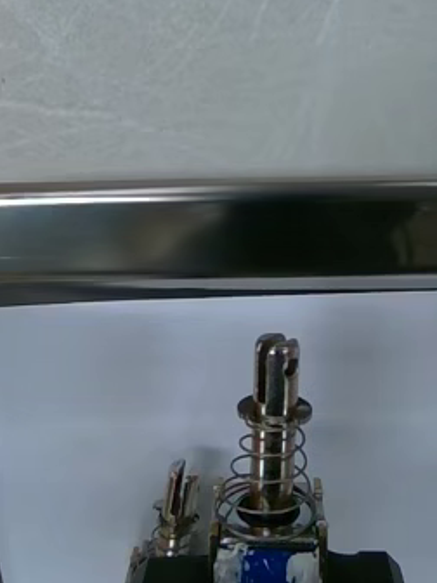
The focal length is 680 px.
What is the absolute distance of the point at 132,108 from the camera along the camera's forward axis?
4.21 inches

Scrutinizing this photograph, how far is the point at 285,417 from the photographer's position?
3.84 inches

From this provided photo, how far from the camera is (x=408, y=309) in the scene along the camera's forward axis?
114 millimetres

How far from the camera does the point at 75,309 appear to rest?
116 mm

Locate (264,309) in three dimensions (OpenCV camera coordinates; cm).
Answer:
(0.8, 0.3, 11.5)

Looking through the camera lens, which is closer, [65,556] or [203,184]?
[203,184]

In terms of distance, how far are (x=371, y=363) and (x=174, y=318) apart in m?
0.035

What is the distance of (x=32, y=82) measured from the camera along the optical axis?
0.350 feet

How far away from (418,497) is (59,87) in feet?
0.313

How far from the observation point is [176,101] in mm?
106

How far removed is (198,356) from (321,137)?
0.139 feet

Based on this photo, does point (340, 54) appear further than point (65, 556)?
No

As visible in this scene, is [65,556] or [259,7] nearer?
[259,7]

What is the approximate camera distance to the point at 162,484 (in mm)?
127

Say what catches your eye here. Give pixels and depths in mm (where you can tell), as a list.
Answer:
- thin metal prong [174,498]: 126 mm
- metal tray [290,229]

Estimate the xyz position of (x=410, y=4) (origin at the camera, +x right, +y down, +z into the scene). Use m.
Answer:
(0.029, -0.044, 0.099)

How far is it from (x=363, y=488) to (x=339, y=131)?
65mm

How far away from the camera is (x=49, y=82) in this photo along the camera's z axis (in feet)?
0.350
